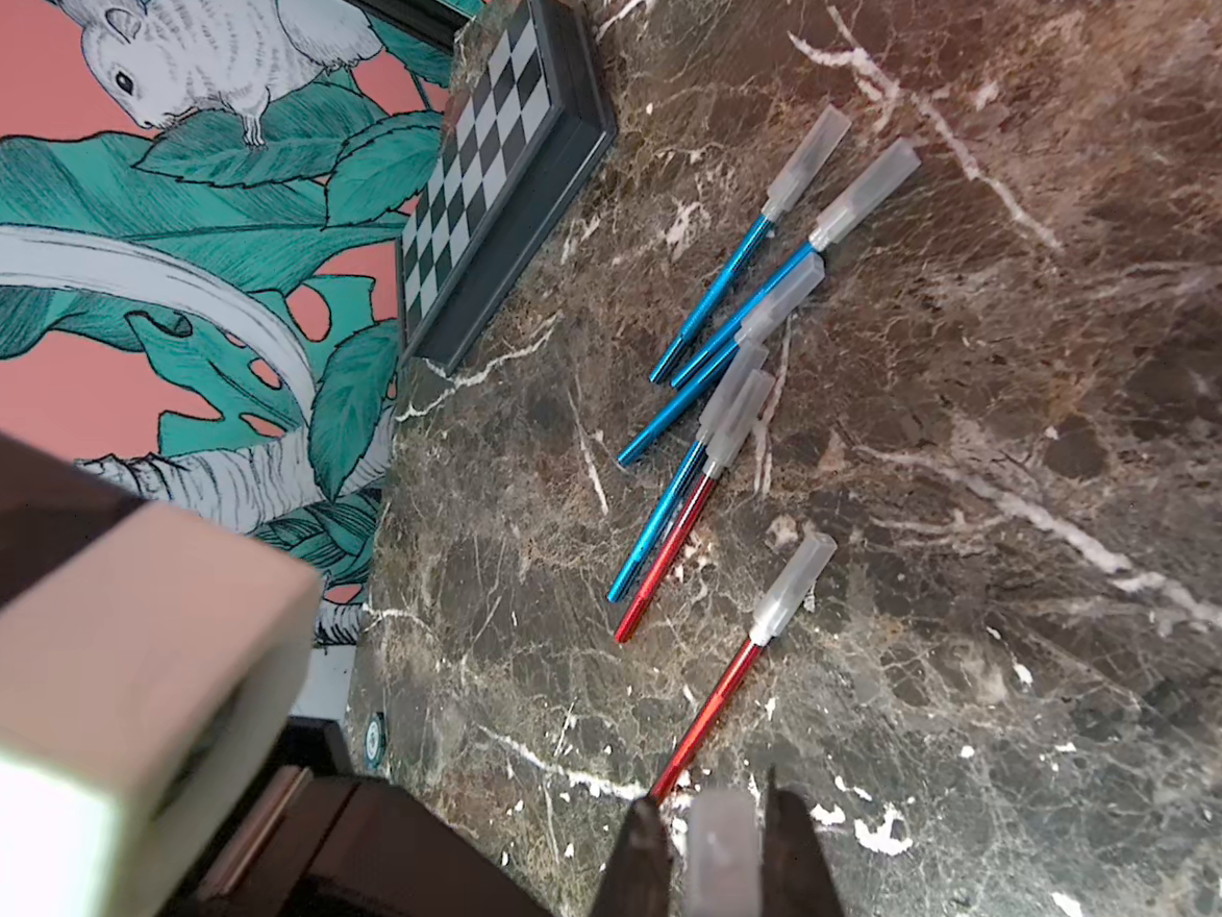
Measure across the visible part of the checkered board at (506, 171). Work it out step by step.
Actual span ≈ 24.6 cm
Opposite edges: (405, 350), (583, 36)
Apparent span = sqrt((583 - 405)^2 + (350 - 36)^2) = 361 px
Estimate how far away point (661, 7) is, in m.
0.402
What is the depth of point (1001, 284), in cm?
22.3
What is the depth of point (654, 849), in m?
0.080
